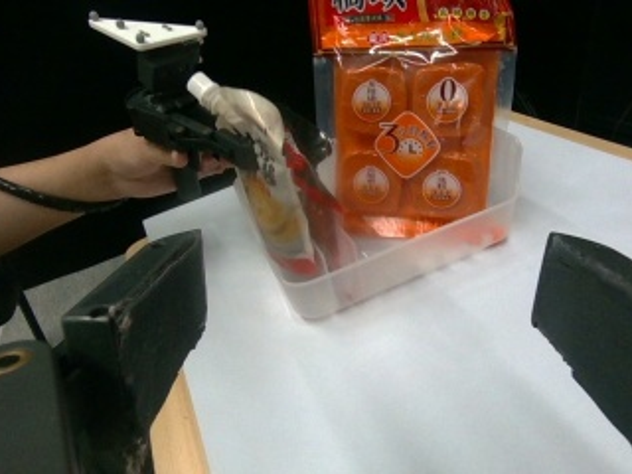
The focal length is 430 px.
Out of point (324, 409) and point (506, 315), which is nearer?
point (324, 409)

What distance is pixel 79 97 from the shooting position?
1.058 m

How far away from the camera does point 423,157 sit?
1.297 ft

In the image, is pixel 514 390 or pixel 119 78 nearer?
pixel 514 390

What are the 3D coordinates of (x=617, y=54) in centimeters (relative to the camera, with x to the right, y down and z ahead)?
(91.1, -55.3, 126.3)

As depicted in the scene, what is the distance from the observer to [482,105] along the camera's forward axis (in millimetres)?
365

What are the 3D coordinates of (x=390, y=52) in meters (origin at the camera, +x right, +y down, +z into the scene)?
(0.066, -0.163, 0.376)

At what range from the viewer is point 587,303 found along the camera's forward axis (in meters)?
0.079

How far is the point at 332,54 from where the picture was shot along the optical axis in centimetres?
39.8

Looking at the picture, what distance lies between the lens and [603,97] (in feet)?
4.408

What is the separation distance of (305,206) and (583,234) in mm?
256

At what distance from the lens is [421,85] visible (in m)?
0.373

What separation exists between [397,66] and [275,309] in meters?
0.242

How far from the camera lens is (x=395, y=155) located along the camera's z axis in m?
0.404

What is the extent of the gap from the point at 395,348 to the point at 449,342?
0.040m

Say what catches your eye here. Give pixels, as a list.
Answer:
- clear plastic bin (423, 253)

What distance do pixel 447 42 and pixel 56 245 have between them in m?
1.470

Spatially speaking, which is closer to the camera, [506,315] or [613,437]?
[613,437]
